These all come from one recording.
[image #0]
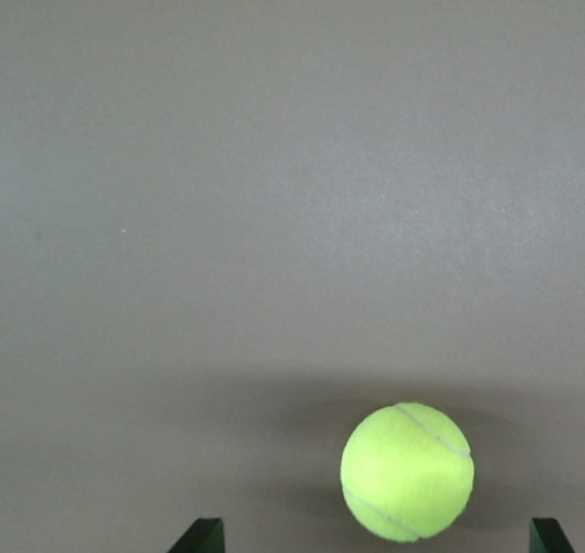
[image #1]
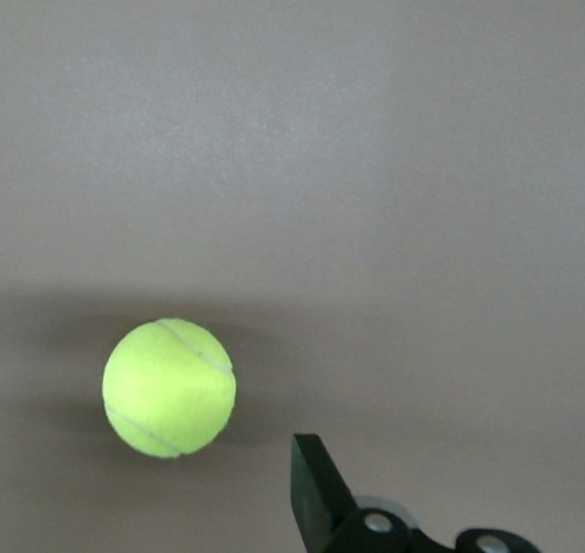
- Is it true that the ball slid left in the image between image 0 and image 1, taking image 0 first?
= yes
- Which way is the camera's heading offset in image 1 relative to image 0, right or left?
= right
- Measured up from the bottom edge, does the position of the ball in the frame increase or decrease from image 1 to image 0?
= decrease
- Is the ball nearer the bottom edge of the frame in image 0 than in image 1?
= yes
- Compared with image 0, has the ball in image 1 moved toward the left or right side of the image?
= left
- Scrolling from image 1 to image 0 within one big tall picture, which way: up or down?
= up
